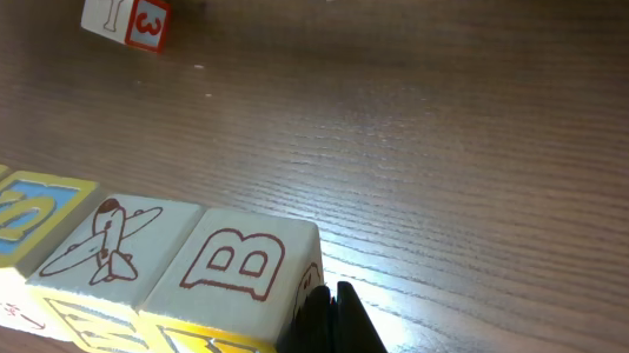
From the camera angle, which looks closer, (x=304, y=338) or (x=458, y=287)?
(x=304, y=338)

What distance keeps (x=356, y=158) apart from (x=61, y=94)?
0.679 feet

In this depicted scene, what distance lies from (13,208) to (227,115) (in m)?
0.137

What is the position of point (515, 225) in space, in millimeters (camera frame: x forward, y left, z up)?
(191, -102, -25)

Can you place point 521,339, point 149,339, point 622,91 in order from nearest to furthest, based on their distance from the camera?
1. point 149,339
2. point 622,91
3. point 521,339

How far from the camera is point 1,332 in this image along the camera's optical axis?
0.309 metres

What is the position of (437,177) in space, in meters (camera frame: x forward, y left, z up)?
(0.199, -0.065, 0.000)

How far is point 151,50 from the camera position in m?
0.228

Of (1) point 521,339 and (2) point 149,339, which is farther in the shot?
(1) point 521,339

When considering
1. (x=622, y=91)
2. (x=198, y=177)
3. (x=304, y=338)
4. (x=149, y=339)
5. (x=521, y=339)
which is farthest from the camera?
(x=198, y=177)

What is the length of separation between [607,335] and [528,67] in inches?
5.47

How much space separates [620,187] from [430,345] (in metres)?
0.125

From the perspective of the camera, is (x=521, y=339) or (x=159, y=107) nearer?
(x=521, y=339)

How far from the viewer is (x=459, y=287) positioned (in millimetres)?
203

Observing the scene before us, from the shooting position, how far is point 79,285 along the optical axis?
8.6 cm

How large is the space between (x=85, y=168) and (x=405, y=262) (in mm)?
221

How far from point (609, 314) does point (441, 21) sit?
0.168 metres

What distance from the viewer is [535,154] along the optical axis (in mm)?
184

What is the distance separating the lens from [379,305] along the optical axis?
217 mm

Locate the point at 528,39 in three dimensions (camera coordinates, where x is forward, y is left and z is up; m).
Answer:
(0.179, -0.102, 0.066)

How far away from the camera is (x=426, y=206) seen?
20.2cm

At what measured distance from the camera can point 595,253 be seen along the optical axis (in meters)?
0.182

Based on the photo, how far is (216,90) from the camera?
0.229 m
